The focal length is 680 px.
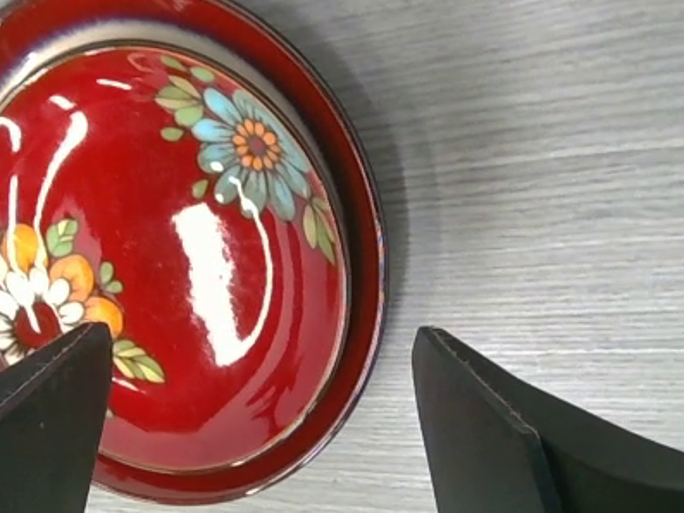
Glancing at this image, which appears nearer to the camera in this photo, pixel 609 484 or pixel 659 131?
pixel 609 484

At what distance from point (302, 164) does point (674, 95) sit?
0.356 feet

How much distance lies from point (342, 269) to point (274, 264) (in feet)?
0.092

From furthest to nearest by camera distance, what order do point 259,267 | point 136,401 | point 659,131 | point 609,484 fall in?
1. point 136,401
2. point 259,267
3. point 659,131
4. point 609,484

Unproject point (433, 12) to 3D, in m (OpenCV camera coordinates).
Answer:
(0.028, -0.076, 0.215)

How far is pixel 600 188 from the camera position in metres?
0.214

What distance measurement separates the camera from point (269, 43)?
8.15 inches

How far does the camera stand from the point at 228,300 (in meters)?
0.238

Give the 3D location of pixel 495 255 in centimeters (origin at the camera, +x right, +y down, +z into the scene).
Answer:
(4.9, 0.0, 22.7)

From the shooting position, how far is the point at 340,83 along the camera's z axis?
22.8 centimetres

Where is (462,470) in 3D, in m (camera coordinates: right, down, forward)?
(0.020, 0.036, 0.115)

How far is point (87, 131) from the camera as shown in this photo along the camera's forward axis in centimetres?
23.5

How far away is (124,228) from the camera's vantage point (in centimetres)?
24.2

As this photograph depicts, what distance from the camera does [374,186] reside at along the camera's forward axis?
0.211 meters

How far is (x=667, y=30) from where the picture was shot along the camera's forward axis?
0.200m

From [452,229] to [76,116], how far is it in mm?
137

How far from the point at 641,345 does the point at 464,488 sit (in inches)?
5.08

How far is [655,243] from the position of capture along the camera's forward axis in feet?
0.700

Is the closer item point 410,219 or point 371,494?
point 410,219

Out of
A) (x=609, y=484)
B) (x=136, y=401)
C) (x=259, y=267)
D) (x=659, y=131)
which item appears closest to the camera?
(x=609, y=484)

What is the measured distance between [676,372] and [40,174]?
228 mm

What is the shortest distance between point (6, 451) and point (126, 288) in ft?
0.542

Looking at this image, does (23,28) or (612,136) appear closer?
(612,136)
